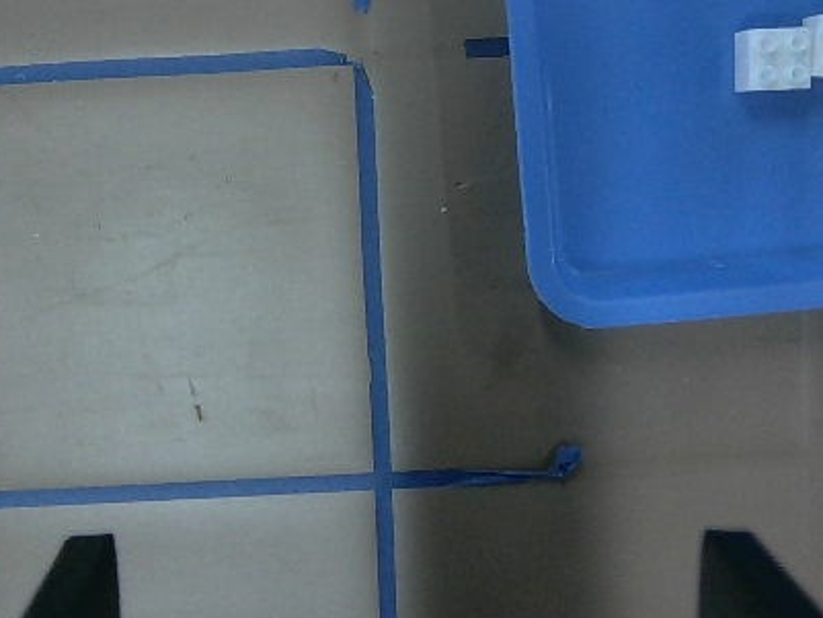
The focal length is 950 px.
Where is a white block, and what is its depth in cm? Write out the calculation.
Pixel: (774, 58)
Edges: (735, 59), (811, 59)
Size in pixels = 811 - 735 = 76 px
Physical size ≈ 3.8 cm
Depth = focal length × physical size / size in pixels = 950 × 3.8 / 76 = 47.5 cm
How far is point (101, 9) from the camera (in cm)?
52.4
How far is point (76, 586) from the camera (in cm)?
12.6
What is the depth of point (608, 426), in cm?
53.7
